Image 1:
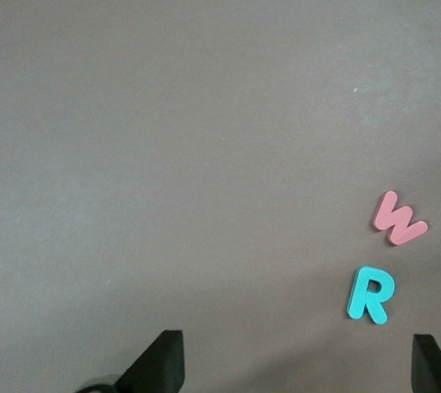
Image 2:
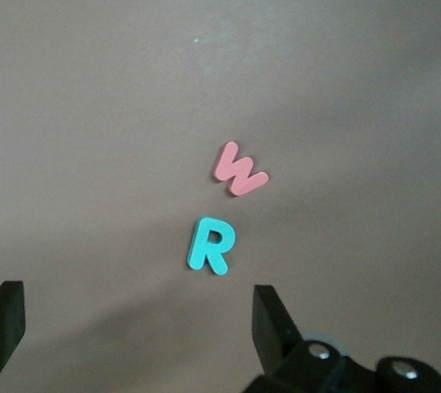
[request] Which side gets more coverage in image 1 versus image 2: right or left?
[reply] left
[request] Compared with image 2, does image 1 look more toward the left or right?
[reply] left
